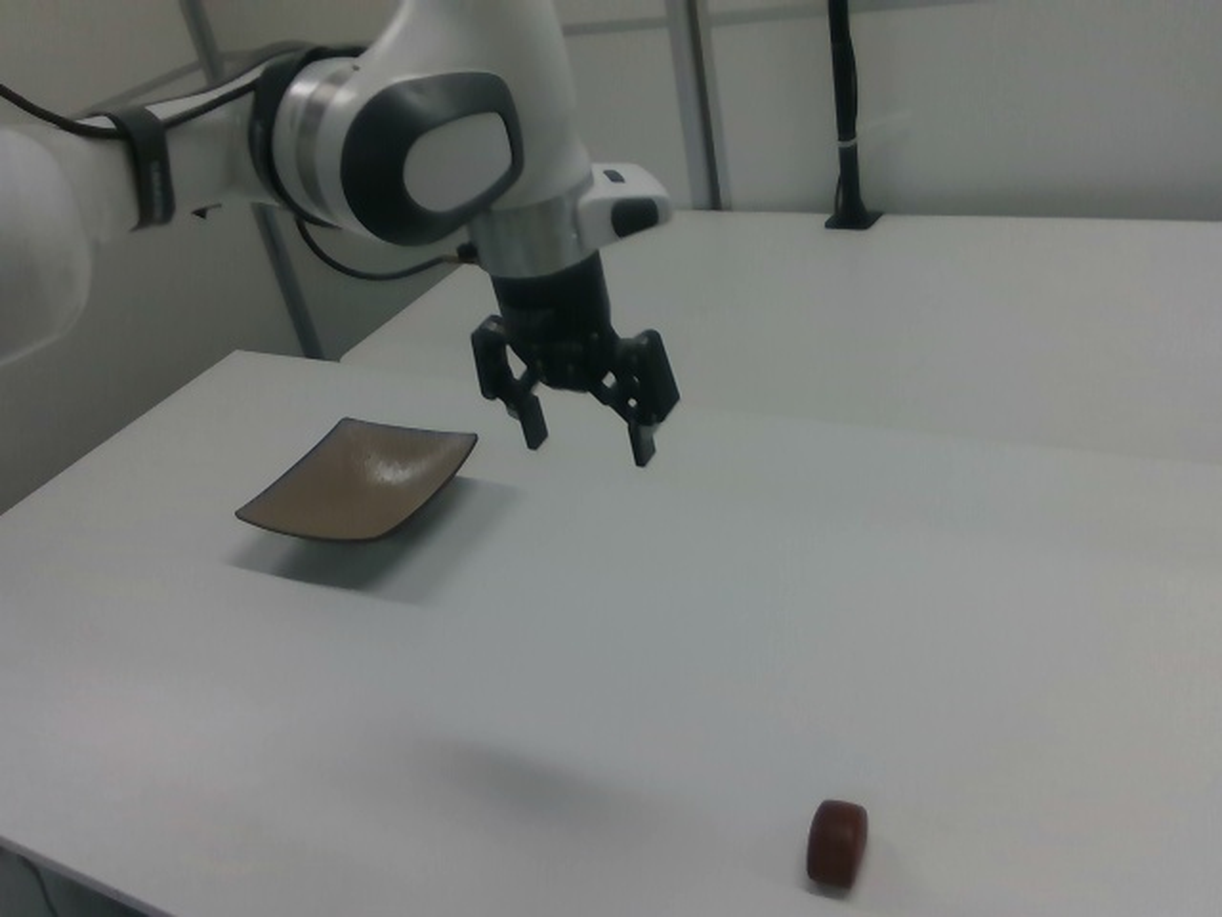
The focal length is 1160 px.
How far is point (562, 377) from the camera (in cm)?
81.4
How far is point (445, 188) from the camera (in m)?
0.634
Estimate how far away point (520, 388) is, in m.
0.832
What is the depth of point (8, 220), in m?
0.491
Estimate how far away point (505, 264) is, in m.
0.729
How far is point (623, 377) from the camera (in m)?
0.810
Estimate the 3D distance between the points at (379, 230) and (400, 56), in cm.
9.3
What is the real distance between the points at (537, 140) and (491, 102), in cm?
5.0
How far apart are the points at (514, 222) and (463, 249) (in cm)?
5.3
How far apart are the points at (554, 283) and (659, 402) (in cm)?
11.1
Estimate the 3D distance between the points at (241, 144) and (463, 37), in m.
0.149
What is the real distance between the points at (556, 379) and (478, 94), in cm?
23.5
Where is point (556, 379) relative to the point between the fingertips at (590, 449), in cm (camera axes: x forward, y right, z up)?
-4.6, -2.3, 5.0
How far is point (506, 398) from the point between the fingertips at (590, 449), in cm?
7.3
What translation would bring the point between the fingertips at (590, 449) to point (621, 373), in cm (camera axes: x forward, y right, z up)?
-4.7, 2.2, 5.3
